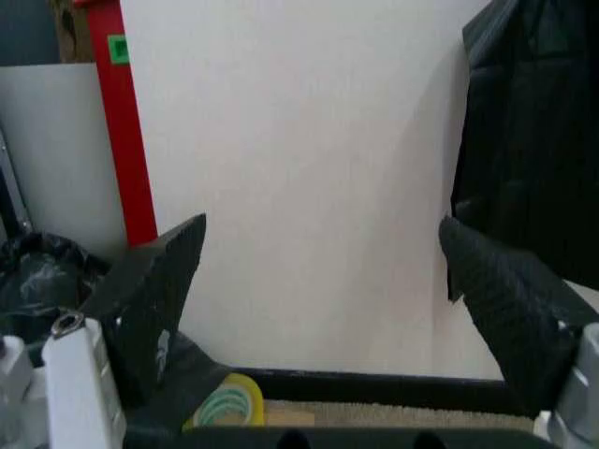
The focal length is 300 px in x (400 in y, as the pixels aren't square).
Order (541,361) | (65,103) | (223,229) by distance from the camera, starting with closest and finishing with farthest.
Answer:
1. (541,361)
2. (223,229)
3. (65,103)

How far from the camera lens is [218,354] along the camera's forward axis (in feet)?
1.942

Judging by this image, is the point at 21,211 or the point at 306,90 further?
the point at 21,211

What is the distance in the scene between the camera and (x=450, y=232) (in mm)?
112

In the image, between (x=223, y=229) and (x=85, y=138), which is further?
(x=85, y=138)

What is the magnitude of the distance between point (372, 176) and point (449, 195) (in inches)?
4.75

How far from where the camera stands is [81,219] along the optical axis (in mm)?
758

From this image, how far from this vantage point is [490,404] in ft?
1.793

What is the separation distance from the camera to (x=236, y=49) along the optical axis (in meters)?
0.443

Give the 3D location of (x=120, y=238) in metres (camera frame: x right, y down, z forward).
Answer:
(-0.486, 0.023, 0.805)

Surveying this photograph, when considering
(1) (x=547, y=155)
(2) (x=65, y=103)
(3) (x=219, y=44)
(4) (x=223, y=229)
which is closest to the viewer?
(1) (x=547, y=155)

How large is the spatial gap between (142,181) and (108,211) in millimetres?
202

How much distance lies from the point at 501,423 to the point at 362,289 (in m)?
0.309

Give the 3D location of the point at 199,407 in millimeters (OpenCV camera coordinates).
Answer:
(-155, 209, 463)

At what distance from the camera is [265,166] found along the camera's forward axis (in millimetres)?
485

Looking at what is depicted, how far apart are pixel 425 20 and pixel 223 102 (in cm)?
30.1

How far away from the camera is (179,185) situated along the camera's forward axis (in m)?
0.509

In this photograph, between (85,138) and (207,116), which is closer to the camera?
(207,116)

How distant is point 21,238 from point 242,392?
1.681 feet

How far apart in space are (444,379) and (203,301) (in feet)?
1.495

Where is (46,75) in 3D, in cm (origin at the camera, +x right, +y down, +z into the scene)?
(-56.5, -25.2, 65.9)

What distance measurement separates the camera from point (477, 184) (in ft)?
1.252

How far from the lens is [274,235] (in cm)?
51.4
